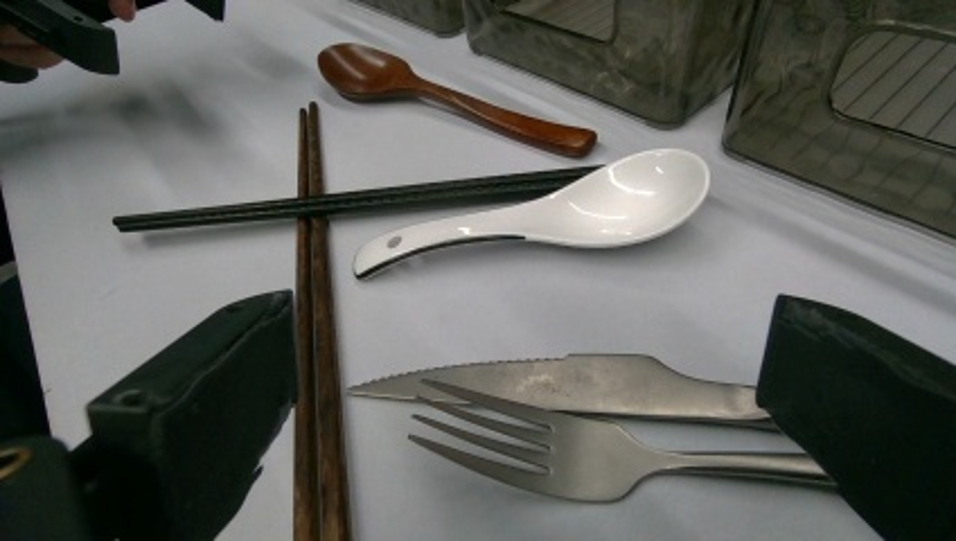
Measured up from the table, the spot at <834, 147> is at 1.9 cm.
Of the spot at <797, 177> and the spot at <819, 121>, the spot at <797, 177> is lower.
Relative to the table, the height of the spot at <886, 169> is 1.7 cm.
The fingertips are 4.9 cm off the table.
